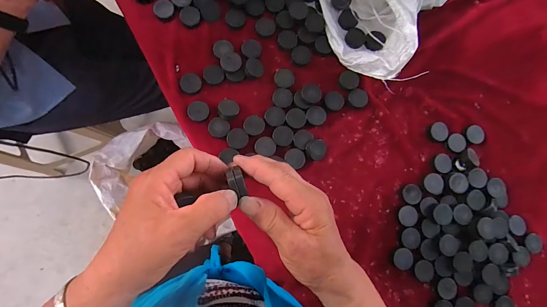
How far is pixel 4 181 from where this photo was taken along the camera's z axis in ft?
3.442

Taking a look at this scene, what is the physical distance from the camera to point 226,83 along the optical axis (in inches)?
18.05

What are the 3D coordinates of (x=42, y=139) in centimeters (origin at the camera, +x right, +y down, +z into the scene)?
(-83.3, -5.2, 101.1)

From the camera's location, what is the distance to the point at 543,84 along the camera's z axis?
498mm

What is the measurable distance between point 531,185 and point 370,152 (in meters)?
0.320

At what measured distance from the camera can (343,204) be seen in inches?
17.97

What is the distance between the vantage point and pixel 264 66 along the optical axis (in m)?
0.470

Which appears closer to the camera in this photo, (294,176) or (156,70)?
(294,176)

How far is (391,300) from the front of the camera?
1.450 feet

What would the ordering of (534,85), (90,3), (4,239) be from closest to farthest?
(534,85) → (90,3) → (4,239)

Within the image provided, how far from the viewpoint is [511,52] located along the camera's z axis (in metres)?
0.514

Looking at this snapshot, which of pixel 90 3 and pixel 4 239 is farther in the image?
pixel 4 239

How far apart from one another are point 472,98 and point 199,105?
47.5 cm

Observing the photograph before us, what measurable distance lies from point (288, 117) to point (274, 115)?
24 mm

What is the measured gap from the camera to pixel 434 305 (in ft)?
1.462

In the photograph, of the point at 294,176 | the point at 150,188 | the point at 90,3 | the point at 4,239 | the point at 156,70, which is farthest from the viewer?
the point at 4,239

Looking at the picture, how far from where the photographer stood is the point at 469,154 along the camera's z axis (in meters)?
0.468

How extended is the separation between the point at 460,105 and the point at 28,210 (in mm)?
1411

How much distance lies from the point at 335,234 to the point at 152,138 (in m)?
0.639

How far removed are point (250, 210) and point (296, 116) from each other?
254 mm

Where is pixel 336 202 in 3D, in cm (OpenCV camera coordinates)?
(10.3, 7.9, 45.4)

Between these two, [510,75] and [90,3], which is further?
[90,3]

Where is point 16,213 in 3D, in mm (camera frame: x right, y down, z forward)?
(-968, 227, 1054)
